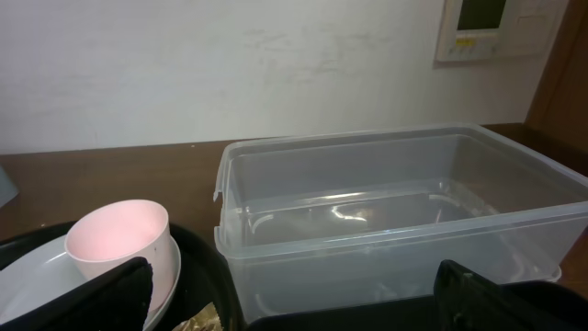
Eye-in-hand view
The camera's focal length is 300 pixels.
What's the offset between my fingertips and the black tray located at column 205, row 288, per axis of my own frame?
3.4 inches to the left / 6.4 inches down / 5.6 inches forward

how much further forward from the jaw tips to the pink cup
5.9 inches

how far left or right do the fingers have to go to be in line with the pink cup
6.2 inches to the left

